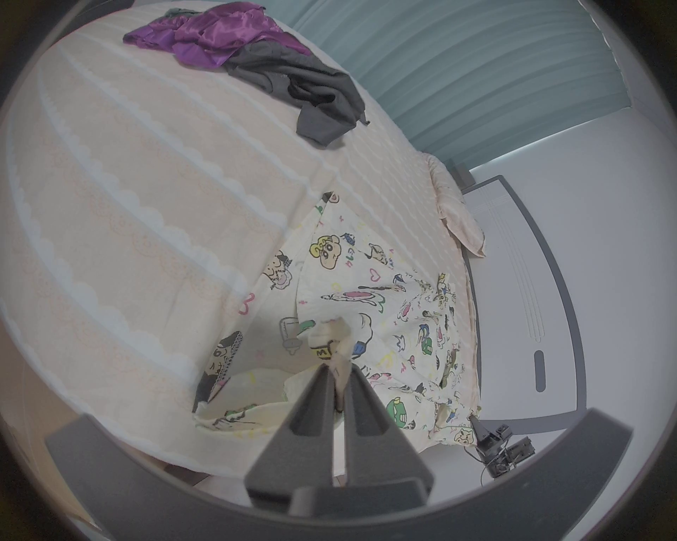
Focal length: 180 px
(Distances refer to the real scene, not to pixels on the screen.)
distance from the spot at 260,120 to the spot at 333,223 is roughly 0.188 metres
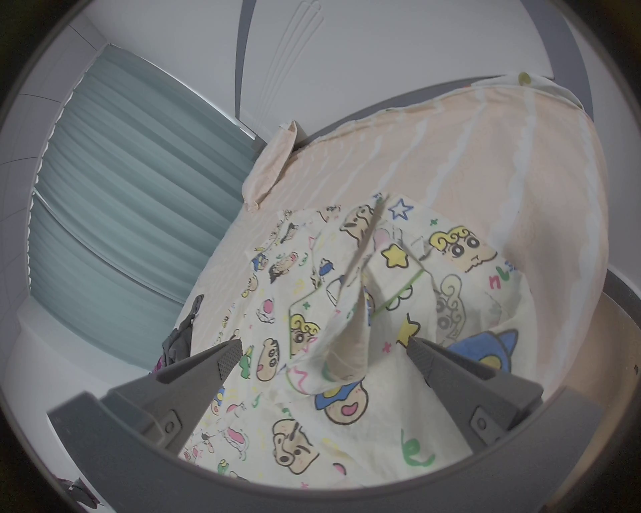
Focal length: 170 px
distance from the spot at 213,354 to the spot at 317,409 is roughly 0.101 metres
